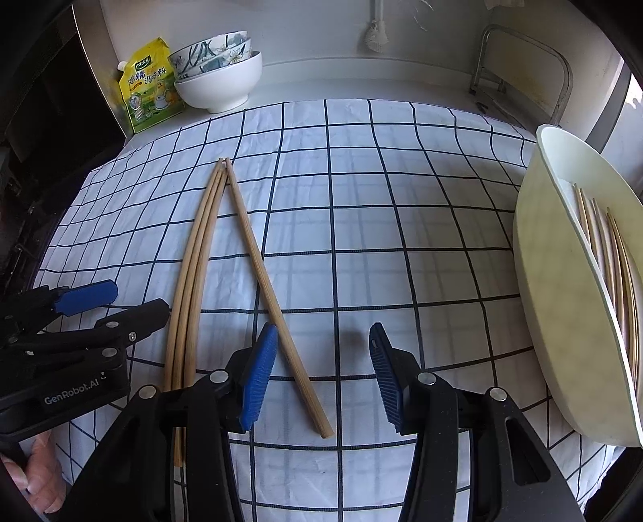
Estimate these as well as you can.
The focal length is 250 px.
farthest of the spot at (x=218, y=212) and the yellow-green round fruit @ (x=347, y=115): Not found.
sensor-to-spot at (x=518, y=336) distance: 12.1 cm.
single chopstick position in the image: (x=269, y=294)
